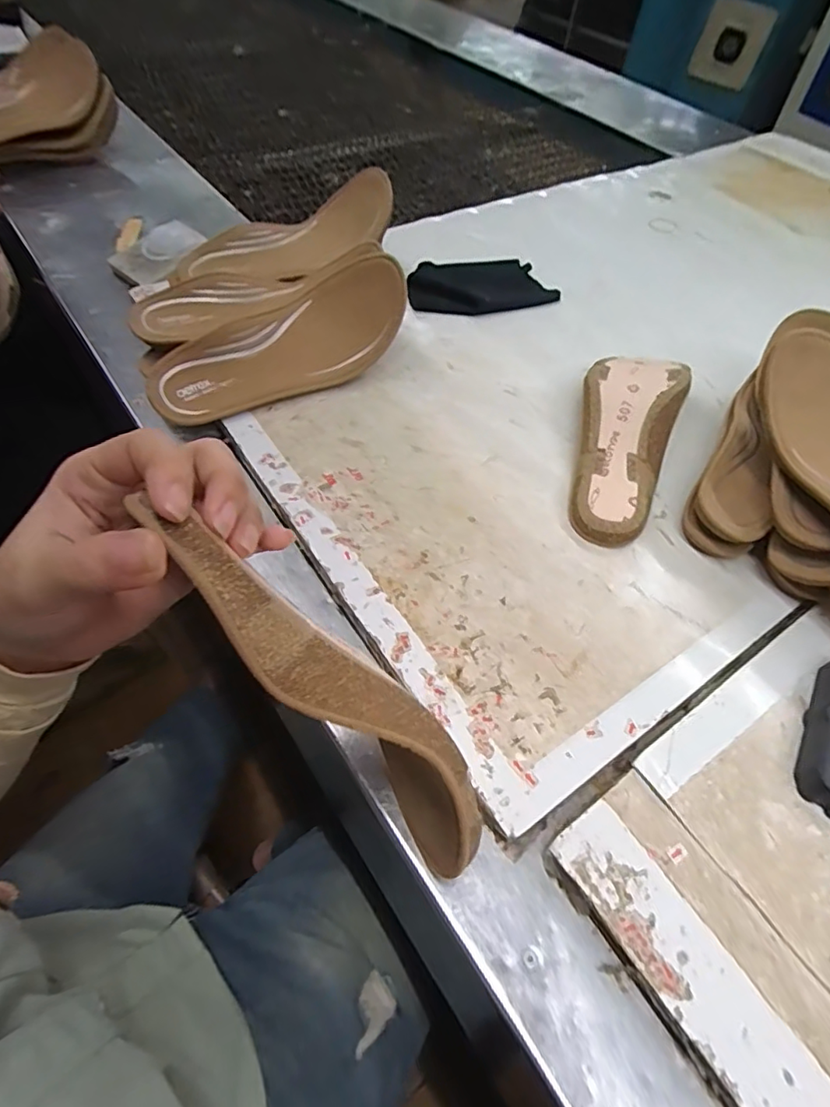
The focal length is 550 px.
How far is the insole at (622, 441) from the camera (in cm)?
48.7
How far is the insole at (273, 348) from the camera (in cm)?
49.9
